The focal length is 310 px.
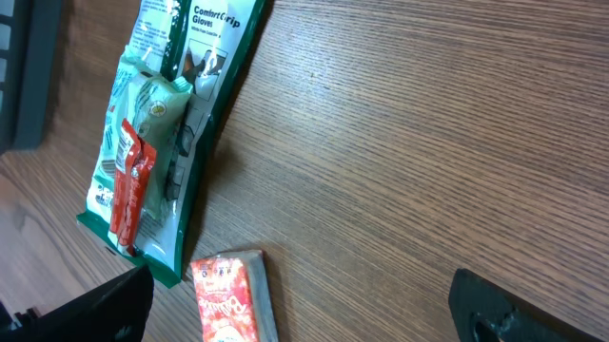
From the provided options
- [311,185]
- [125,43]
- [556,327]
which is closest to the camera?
[556,327]

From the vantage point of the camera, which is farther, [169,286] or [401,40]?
[169,286]

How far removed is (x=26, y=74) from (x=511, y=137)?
0.493m

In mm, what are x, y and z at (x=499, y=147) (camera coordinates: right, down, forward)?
(100, -11, 156)

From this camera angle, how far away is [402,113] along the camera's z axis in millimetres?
179

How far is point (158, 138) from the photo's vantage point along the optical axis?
0.242 meters

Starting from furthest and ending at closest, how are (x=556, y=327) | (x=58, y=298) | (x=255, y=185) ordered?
(x=58, y=298)
(x=255, y=185)
(x=556, y=327)

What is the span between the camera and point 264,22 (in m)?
0.226

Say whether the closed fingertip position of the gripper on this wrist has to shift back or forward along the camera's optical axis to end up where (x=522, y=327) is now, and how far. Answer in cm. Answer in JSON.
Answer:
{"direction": "back", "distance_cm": 3.0}

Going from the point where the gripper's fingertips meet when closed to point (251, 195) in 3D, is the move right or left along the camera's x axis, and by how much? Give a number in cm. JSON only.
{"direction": "left", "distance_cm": 3.8}

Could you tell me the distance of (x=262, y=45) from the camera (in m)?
0.227

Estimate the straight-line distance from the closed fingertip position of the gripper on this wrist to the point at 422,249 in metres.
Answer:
0.106

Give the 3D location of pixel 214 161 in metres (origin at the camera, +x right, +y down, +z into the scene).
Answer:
(-0.071, -0.007, 0.252)

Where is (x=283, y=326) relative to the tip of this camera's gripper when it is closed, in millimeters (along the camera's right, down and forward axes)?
(-13, 78, 127)

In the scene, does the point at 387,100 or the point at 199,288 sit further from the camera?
the point at 199,288

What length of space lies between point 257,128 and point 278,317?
0.140 meters

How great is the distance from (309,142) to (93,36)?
302 mm

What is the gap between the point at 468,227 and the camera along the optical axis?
163mm

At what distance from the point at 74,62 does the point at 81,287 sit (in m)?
0.268

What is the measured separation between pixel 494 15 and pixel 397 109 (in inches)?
2.58

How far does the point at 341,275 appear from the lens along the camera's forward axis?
0.200m

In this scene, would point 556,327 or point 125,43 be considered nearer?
point 556,327

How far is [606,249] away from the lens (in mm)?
137

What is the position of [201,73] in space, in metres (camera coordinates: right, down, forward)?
(-0.077, -0.074, 0.236)

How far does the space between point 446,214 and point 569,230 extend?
0.053 m

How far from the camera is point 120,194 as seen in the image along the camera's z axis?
0.233 meters

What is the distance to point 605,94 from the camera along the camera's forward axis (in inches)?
5.36
